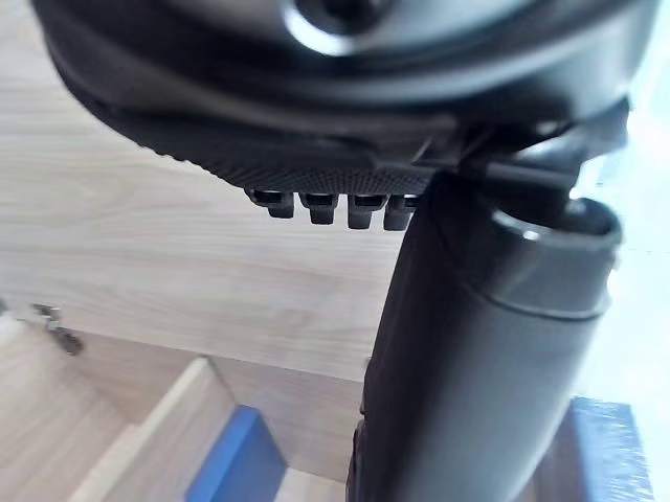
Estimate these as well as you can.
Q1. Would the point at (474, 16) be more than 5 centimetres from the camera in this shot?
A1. no

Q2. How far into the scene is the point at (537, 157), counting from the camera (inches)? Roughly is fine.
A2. 2

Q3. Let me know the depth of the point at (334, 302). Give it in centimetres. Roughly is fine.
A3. 30

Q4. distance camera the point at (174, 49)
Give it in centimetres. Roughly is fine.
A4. 4

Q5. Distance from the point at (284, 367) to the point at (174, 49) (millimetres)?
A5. 361

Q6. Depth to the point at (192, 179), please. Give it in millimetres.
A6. 287

